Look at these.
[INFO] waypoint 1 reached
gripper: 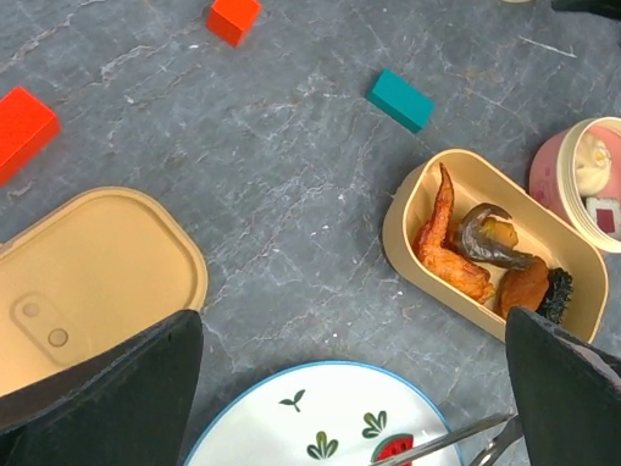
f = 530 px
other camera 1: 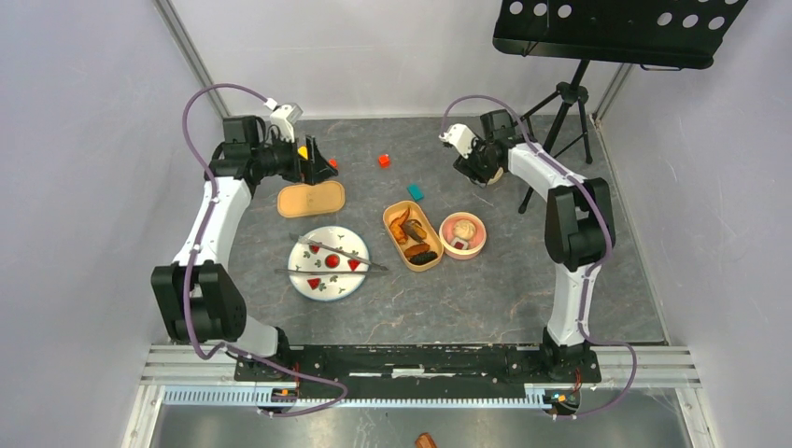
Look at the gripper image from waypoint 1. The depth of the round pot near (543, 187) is 42.3 centimeters.
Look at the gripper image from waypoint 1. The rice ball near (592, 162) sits 42.8 centimeters from the camera.
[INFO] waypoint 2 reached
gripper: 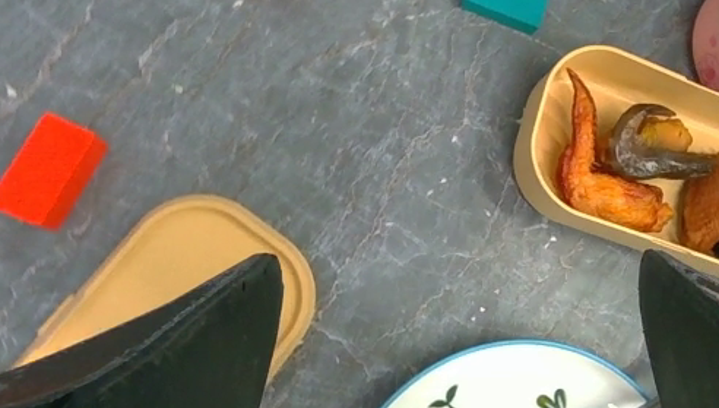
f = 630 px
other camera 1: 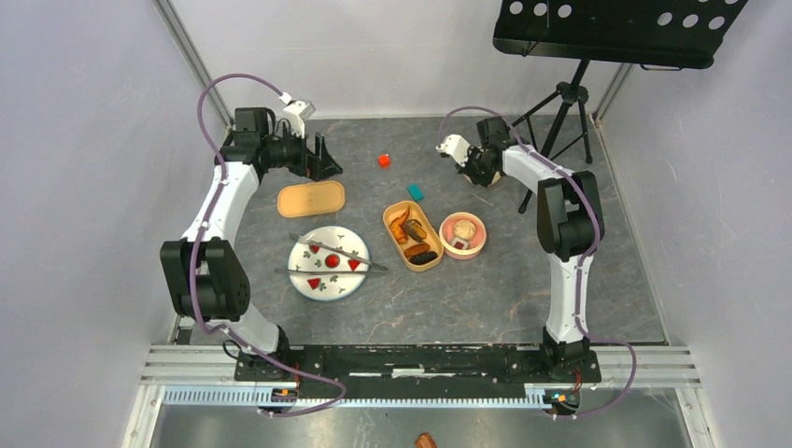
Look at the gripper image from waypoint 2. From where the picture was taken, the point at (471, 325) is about 35.7 centimeters away.
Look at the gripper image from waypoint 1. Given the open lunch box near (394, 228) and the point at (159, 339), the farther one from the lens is the open lunch box near (394, 228).
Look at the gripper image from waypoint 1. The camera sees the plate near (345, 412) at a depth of 35.3 centimeters.
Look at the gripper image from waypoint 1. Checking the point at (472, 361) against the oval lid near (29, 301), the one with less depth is the oval lid near (29, 301).
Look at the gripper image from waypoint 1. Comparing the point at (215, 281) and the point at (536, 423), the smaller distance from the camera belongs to the point at (536, 423).
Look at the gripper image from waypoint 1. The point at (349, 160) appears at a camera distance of 39.9 centimeters.
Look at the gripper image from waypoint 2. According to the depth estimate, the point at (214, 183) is 35.7 centimeters from the camera.
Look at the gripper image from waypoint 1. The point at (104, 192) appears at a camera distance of 32.9 centimeters.
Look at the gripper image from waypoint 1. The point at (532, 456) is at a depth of 11.9 centimeters.
